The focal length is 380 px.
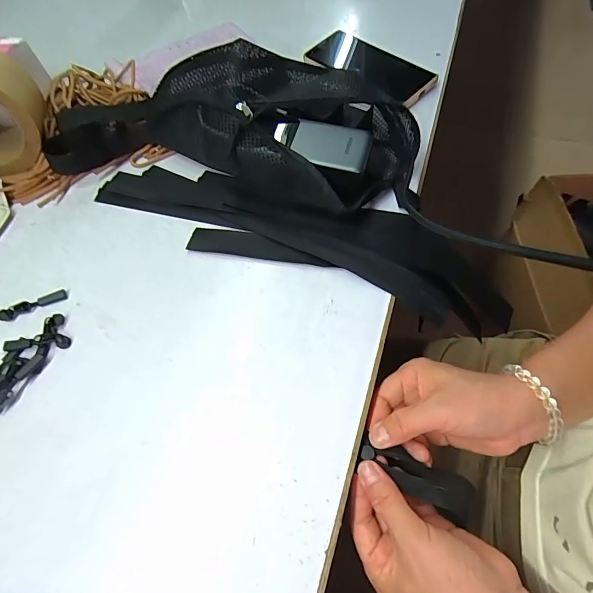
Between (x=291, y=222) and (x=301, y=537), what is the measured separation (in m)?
0.265

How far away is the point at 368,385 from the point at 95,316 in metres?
0.248

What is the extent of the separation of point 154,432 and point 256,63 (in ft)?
1.299

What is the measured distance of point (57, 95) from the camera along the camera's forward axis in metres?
0.443

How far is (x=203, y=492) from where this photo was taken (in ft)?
0.905

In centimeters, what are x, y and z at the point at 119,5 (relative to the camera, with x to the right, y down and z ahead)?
(-49.5, -81.3, 105.3)

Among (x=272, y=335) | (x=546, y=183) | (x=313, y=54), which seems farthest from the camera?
(x=546, y=183)

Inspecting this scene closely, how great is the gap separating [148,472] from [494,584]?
240 millimetres

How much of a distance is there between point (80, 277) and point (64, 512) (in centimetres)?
20.0

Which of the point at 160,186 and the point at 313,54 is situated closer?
the point at 160,186

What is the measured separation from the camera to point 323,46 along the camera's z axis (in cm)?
50.3

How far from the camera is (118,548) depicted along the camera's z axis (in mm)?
259

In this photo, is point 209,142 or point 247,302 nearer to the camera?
point 247,302

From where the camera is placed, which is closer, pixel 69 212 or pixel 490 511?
pixel 490 511

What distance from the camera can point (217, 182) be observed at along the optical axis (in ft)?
1.328

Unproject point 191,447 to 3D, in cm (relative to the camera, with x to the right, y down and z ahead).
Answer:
(-8.1, 11.7, 29.2)

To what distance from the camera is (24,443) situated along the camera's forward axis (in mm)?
291

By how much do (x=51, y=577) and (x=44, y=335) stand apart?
0.582ft

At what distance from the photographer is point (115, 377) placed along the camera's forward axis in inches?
12.45

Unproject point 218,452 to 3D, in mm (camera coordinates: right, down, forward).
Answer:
(-59, 120, 289)

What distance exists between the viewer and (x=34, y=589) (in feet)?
0.810

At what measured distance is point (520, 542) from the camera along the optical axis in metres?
0.282

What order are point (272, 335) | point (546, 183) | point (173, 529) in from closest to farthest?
point (173, 529)
point (272, 335)
point (546, 183)
